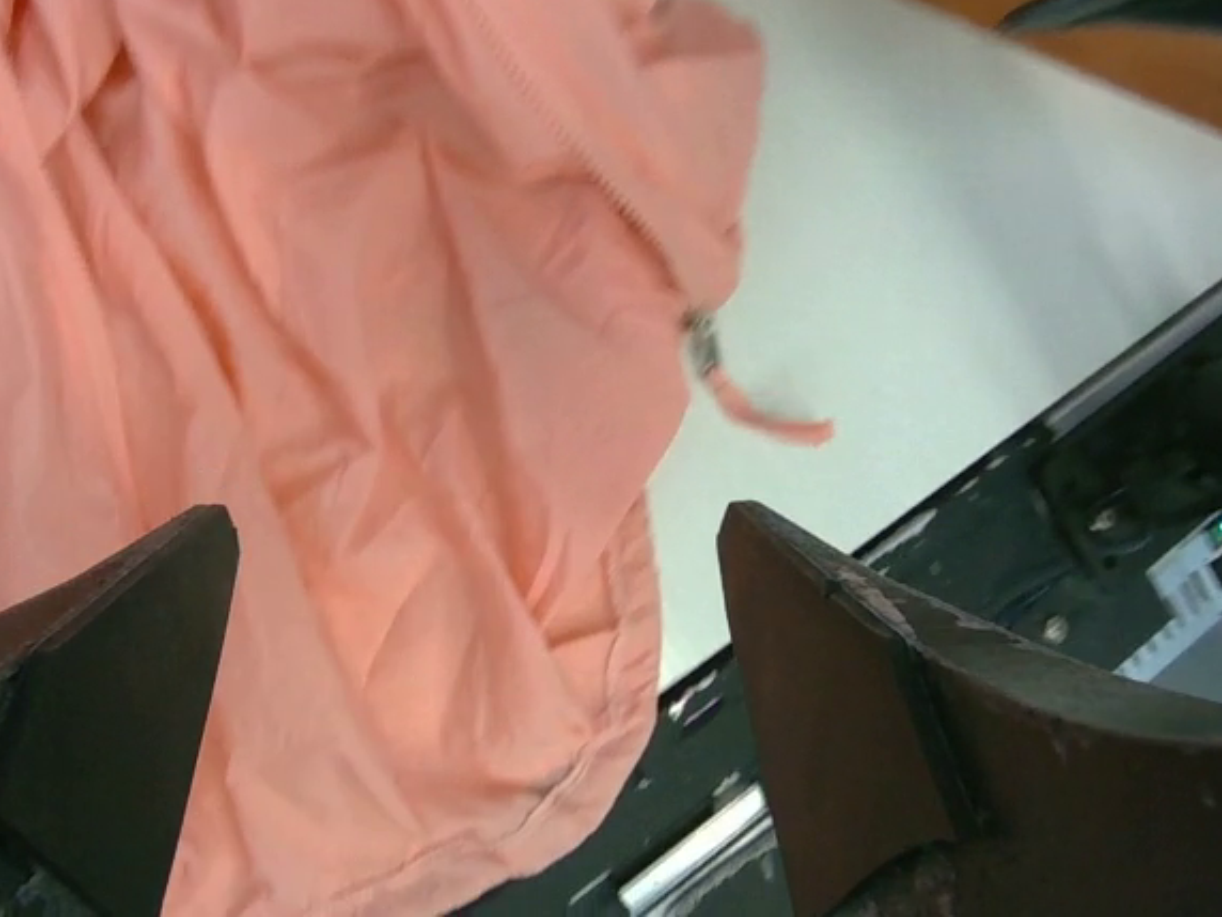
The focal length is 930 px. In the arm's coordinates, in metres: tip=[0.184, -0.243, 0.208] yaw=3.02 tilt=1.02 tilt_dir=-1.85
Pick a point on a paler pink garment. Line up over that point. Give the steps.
Paler pink garment: pixel (124, 206)
Where the gripper would land: (357, 518)
Gap right in the image ≈ -0.078 m
Gap up in the image ≈ 0.099 m
Image right, in the arm's axes = (cos(yaw), sin(yaw)) = (cos(3.02), sin(3.02)) = (-0.993, 0.121)
Image up, in the arm's axes = (-sin(yaw), cos(yaw)) = (-0.121, -0.993)
Move = gap right × image right + gap up × image up = -0.078 × (-0.993, 0.121) + 0.099 × (-0.121, -0.993) = (0.065, -0.108) m
Goal = tip + move = (0.184, -0.243) + (0.065, -0.108) = (0.249, -0.351) m
Distance to move = √(0.065² + (-0.108)²) = 0.126 m
Lined up before moving (within 0.02 m)? 0.126 ≥ 0.02, so no
